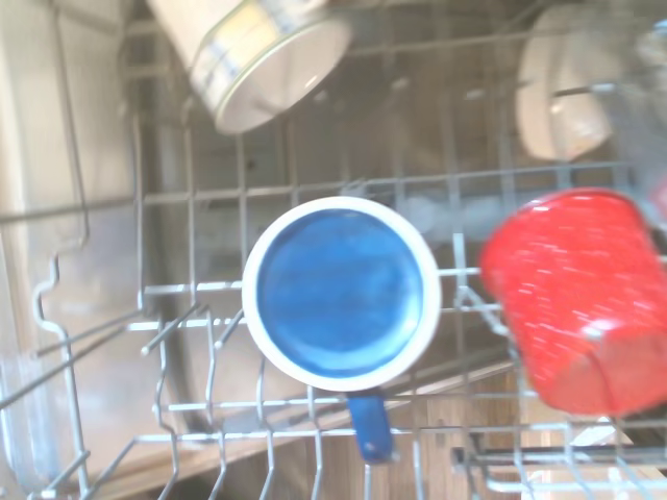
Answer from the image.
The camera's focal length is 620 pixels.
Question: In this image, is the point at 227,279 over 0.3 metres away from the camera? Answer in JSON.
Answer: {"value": true}

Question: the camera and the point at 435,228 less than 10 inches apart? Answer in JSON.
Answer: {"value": false}

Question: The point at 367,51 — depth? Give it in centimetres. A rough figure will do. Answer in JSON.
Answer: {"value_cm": 38}

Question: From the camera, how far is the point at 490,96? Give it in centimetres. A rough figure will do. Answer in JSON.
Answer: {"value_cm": 39}

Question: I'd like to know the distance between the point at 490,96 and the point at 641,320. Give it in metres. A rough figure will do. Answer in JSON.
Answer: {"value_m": 0.18}

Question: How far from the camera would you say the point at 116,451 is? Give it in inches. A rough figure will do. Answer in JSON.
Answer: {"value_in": 18}

